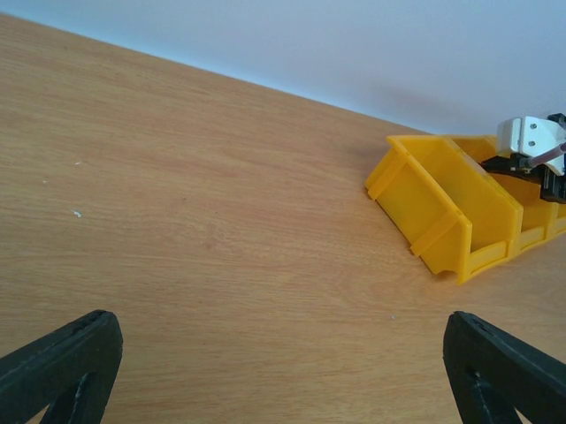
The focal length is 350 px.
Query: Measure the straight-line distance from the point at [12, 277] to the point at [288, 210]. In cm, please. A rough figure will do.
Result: Around 24 centimeters.
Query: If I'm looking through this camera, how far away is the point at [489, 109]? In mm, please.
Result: Around 698 millimeters.
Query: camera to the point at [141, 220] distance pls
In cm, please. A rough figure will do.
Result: Around 30 centimeters.
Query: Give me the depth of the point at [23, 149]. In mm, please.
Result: Around 304 millimeters.
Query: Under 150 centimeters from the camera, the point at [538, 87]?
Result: Yes.
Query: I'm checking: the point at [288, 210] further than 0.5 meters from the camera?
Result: No.
